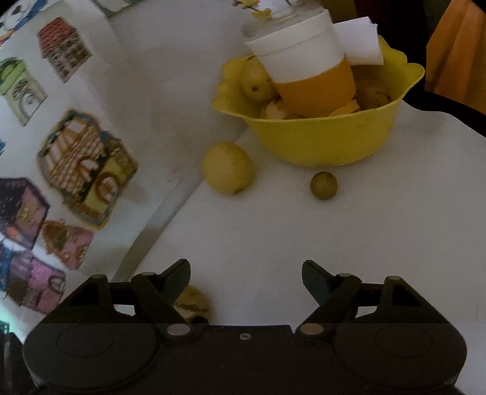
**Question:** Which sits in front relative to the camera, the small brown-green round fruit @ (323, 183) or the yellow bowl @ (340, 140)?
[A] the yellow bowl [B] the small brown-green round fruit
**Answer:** [A] the yellow bowl

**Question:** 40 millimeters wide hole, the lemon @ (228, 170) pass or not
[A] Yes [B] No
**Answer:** [B] No

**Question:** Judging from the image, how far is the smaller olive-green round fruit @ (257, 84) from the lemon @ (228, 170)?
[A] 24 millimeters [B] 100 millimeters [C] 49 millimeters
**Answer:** [B] 100 millimeters

